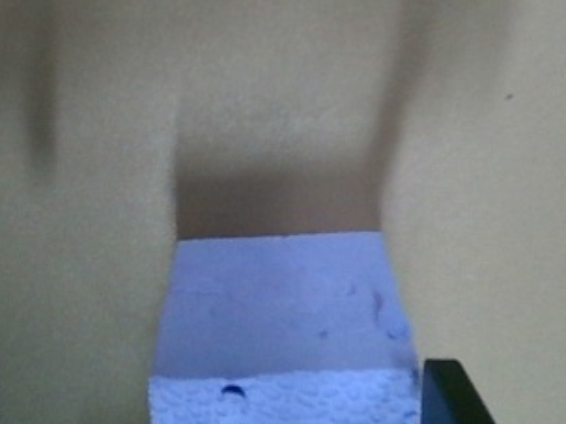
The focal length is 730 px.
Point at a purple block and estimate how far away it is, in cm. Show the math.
Position in the image: (284, 385)
Edge pixels: (150, 397), (419, 397)
Apparent size = 419 - 150 = 269 px
True size ~ 5.6 cm
Depth = focal length * true size / apparent size = 730 * 5.6 / 269 = 15.2 cm
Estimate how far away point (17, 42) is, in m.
0.193
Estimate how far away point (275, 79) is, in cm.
19.8
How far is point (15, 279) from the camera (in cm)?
21.9
